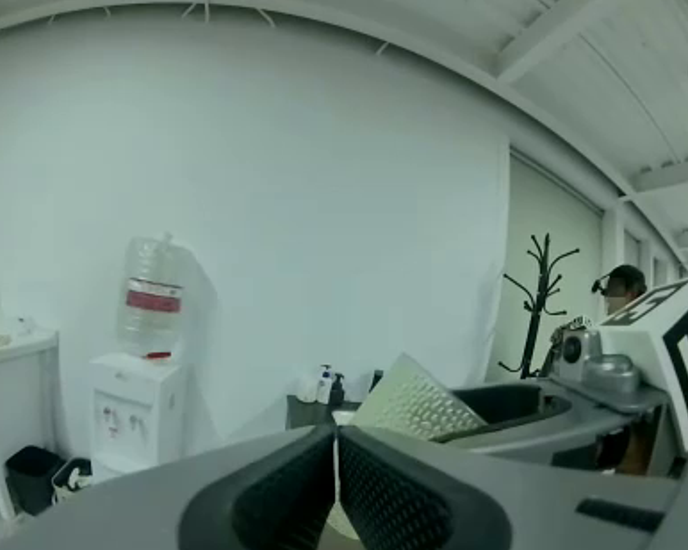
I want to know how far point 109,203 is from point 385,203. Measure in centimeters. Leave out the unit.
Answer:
128.0
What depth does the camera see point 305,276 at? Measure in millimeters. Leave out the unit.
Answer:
1156
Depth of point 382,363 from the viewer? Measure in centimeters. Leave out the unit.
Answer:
121.6
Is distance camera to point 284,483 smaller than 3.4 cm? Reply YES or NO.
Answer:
NO.
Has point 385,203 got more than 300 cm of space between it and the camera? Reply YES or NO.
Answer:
NO.
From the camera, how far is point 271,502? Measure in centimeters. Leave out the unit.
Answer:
5.8
